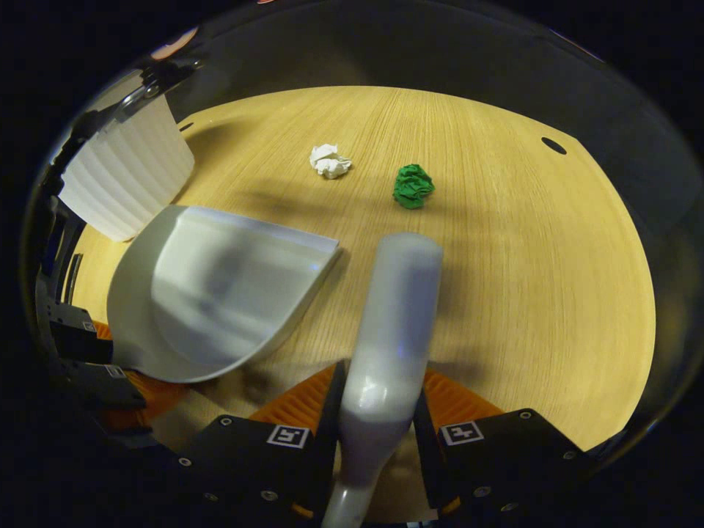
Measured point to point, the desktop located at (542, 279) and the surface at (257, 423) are 218 mm apart.
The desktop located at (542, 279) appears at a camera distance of 153 mm.
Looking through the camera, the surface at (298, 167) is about 231 mm away.
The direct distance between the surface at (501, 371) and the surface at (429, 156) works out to 234 mm.
